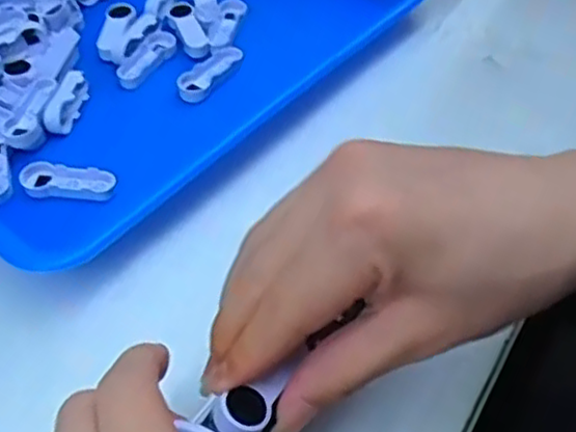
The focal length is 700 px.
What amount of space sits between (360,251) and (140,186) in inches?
7.81

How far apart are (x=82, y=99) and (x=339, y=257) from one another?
26.9 cm

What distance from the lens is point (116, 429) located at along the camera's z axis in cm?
21.0

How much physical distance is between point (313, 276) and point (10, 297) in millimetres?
179

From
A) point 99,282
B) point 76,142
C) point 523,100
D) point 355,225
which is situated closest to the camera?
point 355,225

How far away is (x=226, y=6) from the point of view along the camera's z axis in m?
0.490

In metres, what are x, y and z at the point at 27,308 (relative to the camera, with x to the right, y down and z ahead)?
(-0.123, 0.044, 0.334)

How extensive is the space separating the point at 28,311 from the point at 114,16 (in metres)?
0.233

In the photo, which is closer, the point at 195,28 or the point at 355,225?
the point at 355,225

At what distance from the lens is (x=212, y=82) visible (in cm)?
43.6

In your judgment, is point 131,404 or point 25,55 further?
point 25,55

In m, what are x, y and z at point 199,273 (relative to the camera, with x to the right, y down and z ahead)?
(-0.047, 0.031, 0.377)

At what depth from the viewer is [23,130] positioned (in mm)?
403

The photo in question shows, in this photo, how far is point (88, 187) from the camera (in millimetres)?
382

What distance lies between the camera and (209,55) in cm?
45.8

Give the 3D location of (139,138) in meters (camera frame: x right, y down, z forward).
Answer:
(-0.086, -0.045, 0.411)

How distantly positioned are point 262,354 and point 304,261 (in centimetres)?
4.0

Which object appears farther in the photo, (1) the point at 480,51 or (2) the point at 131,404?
(1) the point at 480,51

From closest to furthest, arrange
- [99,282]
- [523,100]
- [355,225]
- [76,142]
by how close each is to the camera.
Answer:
1. [355,225]
2. [99,282]
3. [76,142]
4. [523,100]

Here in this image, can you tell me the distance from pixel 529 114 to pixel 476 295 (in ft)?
0.820

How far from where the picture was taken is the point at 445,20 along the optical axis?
0.494m

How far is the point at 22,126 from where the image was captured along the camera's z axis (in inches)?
15.91

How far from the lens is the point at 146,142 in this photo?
1.345 feet
